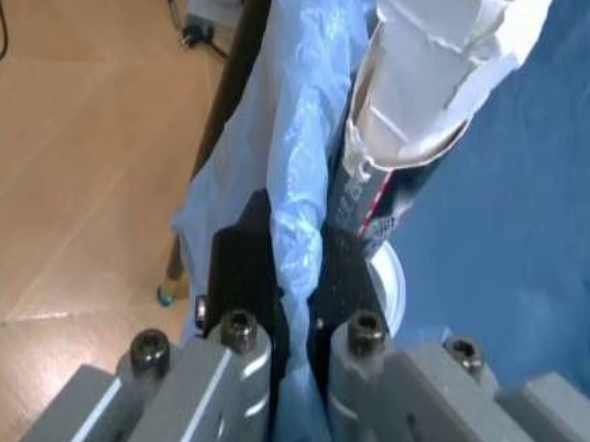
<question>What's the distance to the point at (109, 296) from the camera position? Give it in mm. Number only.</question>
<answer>786</answer>
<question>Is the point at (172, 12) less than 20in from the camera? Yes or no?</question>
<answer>No.</answer>
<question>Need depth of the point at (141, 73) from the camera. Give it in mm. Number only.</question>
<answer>920</answer>
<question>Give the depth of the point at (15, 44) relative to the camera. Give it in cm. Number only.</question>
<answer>84.1</answer>
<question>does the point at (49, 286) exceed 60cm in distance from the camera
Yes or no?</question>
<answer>Yes.</answer>
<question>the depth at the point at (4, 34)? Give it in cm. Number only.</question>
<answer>83.8</answer>
